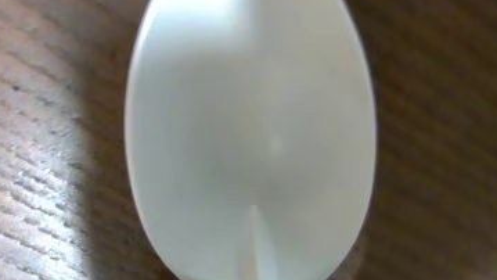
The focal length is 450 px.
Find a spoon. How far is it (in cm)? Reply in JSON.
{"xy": [251, 107], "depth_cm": 6.8}
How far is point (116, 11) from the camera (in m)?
0.068
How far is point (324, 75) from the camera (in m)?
0.066
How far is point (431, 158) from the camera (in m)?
0.080
